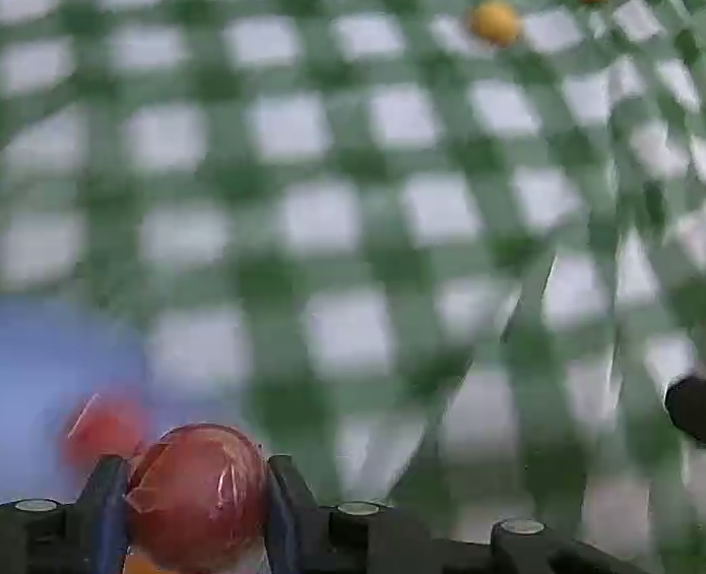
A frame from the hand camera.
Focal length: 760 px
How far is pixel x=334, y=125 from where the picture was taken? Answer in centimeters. Pixel x=334, y=125 sits 37.3 centimeters from the camera.
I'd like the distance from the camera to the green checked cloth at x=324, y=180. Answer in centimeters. From the lens, the green checked cloth at x=324, y=180 is about 35.4 centimeters away.
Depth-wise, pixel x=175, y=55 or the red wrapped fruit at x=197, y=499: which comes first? Of the two, pixel x=175, y=55 and the red wrapped fruit at x=197, y=499, the one nearest the camera is the red wrapped fruit at x=197, y=499.
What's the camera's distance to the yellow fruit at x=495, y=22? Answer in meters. The yellow fruit at x=495, y=22 appears at a camera distance of 0.420 meters.
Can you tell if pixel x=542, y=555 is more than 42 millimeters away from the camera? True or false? True
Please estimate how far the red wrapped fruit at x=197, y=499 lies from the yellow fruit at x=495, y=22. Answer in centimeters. The actual distance between the red wrapped fruit at x=197, y=499 and the yellow fruit at x=495, y=22 is close to 36.8 centimeters.
